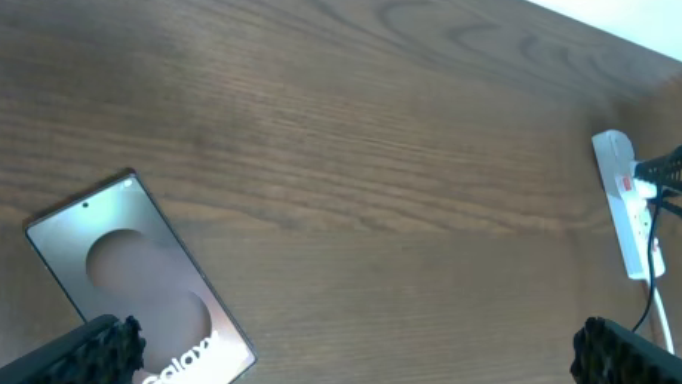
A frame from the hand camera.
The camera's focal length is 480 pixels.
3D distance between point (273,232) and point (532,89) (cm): 43.5
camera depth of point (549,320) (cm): 53.4
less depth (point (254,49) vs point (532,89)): point (254,49)
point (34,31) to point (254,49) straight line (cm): 16.8
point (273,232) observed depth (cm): 39.9
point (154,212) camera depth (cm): 34.6
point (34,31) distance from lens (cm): 34.9
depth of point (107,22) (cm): 37.7
